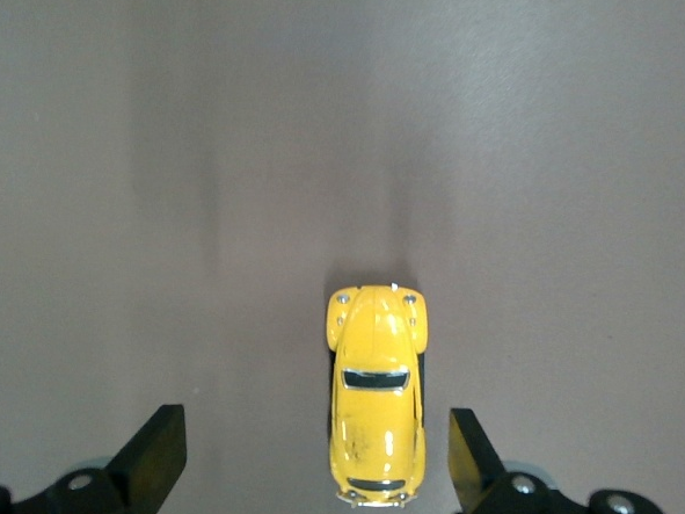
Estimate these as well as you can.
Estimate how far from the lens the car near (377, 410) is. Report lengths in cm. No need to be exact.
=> 19 centimeters
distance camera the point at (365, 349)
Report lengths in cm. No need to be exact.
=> 20 centimeters
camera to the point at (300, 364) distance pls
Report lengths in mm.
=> 232 millimeters
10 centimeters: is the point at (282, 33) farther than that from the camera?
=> yes
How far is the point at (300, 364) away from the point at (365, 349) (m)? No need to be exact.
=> 0.05 meters
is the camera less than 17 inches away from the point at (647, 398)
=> yes
